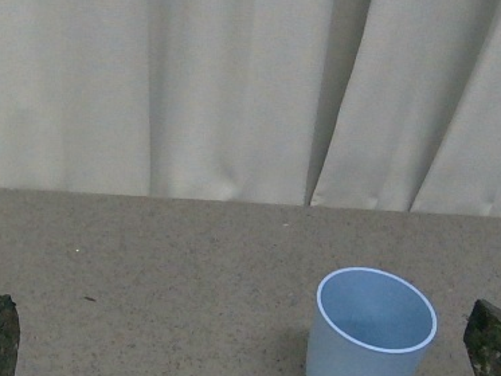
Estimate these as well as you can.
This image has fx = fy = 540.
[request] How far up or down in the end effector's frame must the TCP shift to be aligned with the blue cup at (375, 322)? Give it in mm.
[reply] 199 mm down
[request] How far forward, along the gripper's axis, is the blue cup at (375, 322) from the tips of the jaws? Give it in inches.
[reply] Around 9.1 in
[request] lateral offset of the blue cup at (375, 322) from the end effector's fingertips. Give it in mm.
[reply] 131 mm to the right
